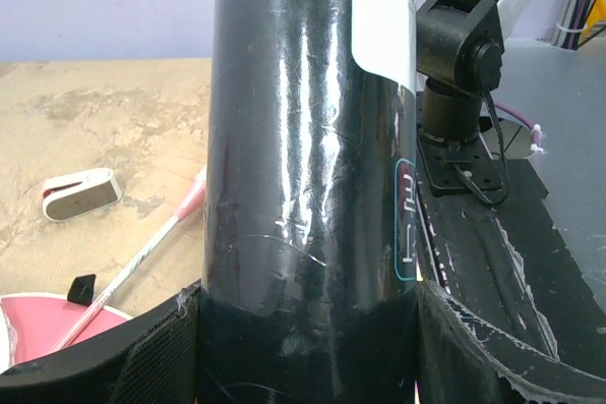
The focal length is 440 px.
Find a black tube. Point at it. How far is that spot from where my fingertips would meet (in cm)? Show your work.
Where the fingertips would meet: pixel (321, 292), depth: about 14.8 cm
Black tube: pixel (306, 377), depth: about 10.4 cm
Ahead = object depth - fingertip depth = 10.4 - 14.8 = -4.4 cm
Right of the fingertips: about -0.1 cm
Down from the fingertips: about 1.3 cm
Distance = sqrt(ahead^2 + right^2 + down^2) = sqrt((-4.4)^2 + (-0.1)^2 + 1.3^2) = 4.6 cm
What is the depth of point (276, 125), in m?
0.11
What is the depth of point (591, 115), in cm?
53.3
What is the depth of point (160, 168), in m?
0.46
